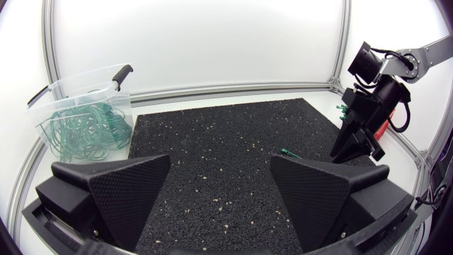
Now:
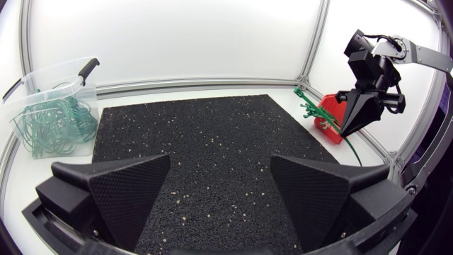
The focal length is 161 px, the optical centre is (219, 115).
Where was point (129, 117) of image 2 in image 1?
[166, 123]
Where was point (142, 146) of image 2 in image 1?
[181, 152]
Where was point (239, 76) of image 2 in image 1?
[273, 80]
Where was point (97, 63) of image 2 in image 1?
[130, 69]
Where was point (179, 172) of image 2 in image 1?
[221, 178]
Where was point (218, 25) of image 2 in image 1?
[249, 29]
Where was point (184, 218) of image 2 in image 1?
[227, 226]
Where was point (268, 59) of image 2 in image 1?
[300, 62]
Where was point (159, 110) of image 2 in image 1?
[197, 117]
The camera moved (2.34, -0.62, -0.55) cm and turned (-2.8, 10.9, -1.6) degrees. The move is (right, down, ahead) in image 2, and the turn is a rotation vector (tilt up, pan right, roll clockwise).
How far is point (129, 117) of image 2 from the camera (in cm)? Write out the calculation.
Same point in image 1: (166, 123)
Lens distortion: too large to triangulate
Depth by eye ≈ 38.3 cm
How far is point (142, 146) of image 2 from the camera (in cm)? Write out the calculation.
Same point in image 1: (181, 152)
Lens distortion: too large to triangulate
Depth by eye ≈ 31.4 cm
